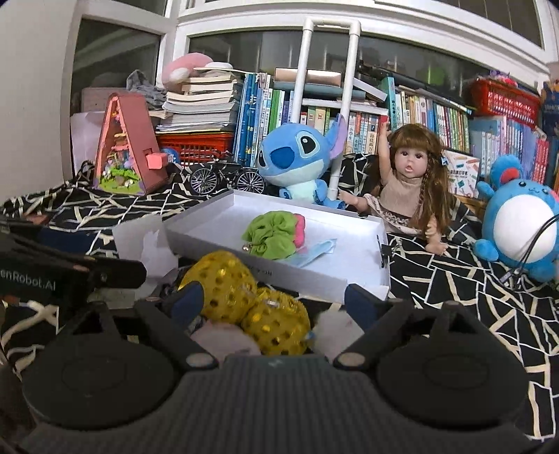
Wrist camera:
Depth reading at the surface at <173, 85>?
60.0 centimetres.
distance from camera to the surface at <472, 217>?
46.2 centimetres.
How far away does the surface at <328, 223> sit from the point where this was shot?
47.1 centimetres.
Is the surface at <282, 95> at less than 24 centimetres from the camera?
No.
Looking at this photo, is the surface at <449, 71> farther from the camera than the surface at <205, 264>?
Yes.
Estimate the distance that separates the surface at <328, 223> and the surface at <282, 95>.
32.4 centimetres.
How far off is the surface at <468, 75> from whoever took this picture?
58.5 centimetres.
